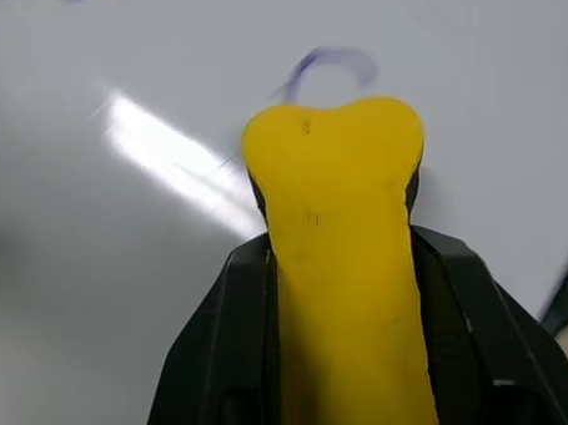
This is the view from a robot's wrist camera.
What's the straight distance from the yellow eraser at (341, 282) over to the surface at (534, 274)? Use a full sentence.
Taking depth into account, the yellow eraser at (341, 282) and the surface at (534, 274) are 6 cm apart.
Depth estimate for the yellow eraser at (341, 282), please. Use a full sentence.
The estimated depth of the yellow eraser at (341, 282) from the camera is 9 cm.
How far into the scene is the surface at (431, 287), counting from the camera? Use a full sentence.
Along the camera's viewing axis, the surface at (431, 287) is 8 cm out.
Which is farther away in this picture, the surface at (403, 274) or the surface at (151, 173)? Use a full sentence.
Of the surface at (403, 274) and the surface at (151, 173), the one with the larger depth is the surface at (151, 173).
Could you figure out which of the surface at (225, 69) and the surface at (534, 274) is farther away? Use a full sentence.
Comparing the surface at (225, 69) with the surface at (534, 274), the object at greater depth is the surface at (225, 69).
Need depth of the surface at (184, 227) from the camera. Use a full sentence.
Judging by eye, the surface at (184, 227) is 13 cm from the camera.
what is distance of the surface at (478, 273) to the camera
Use a full sentence.
The surface at (478, 273) has a depth from the camera of 8 cm.
The surface at (431, 287) to the surface at (184, 227), how far? Use a full sentence.
A straight line from the surface at (431, 287) to the surface at (184, 227) would be 7 cm long.
